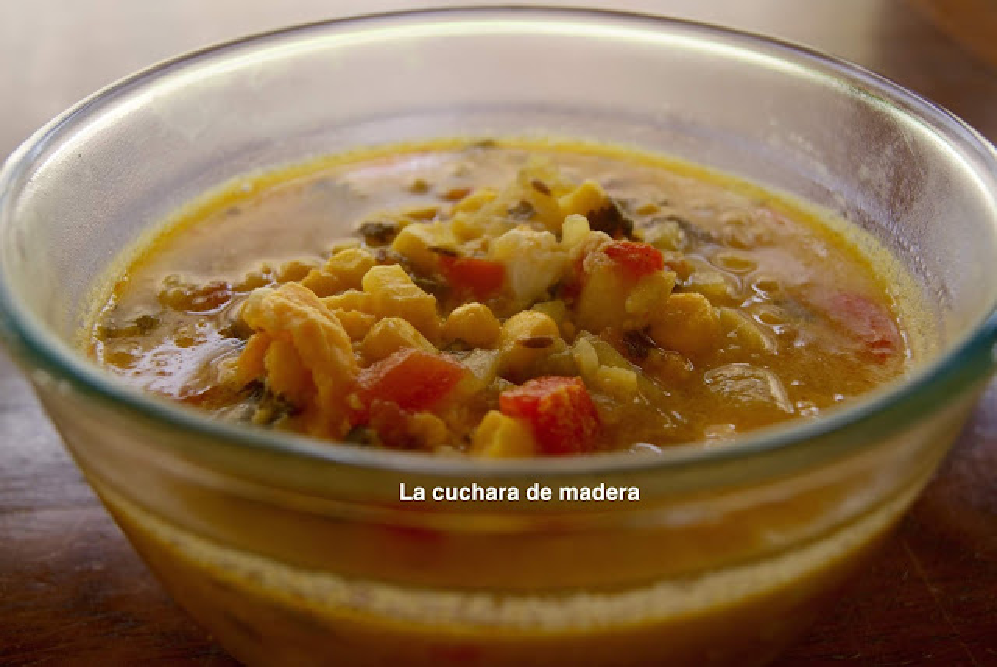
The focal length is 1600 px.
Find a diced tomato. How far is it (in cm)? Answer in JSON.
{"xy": [410, 379], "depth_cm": 29.0}
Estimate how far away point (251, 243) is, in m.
0.374
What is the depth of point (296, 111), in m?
0.419
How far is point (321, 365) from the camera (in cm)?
28.3
